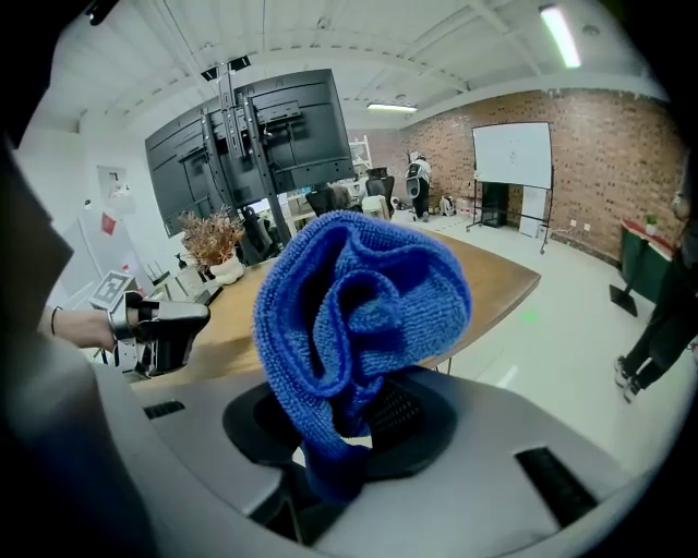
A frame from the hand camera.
Figure out whether the spot at column 369, row 374 or the spot at column 206, row 371 is nearer the camera. The spot at column 369, row 374.
Is the spot at column 437, row 134 or is the spot at column 216, row 288 the farther one from the camera? The spot at column 437, row 134.
70 inches — is the spot at column 300, row 204 closer than that to the camera? No.
Which is closer: the spot at column 481, row 165, the spot at column 232, row 141? The spot at column 232, row 141.
